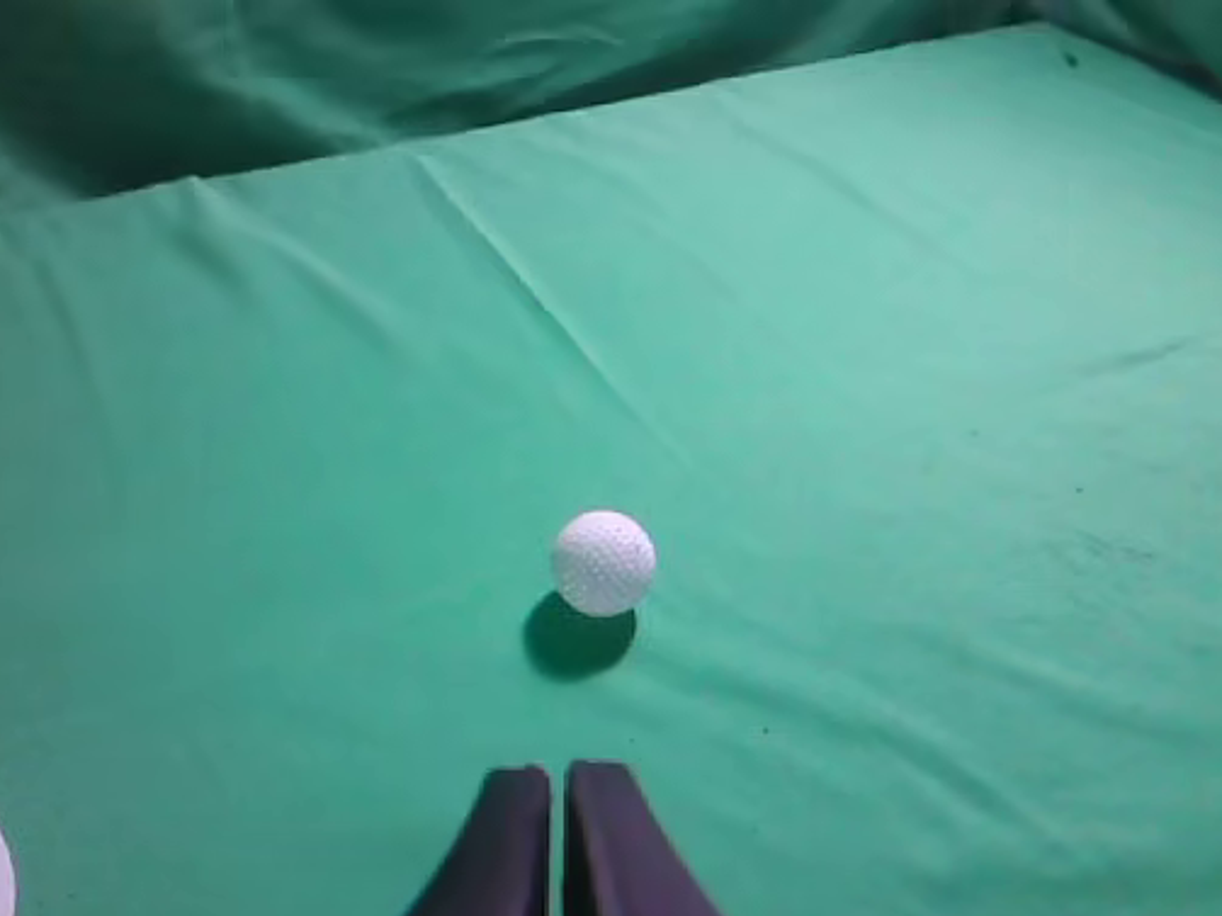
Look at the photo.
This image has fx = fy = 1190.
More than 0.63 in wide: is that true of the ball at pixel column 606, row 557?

yep

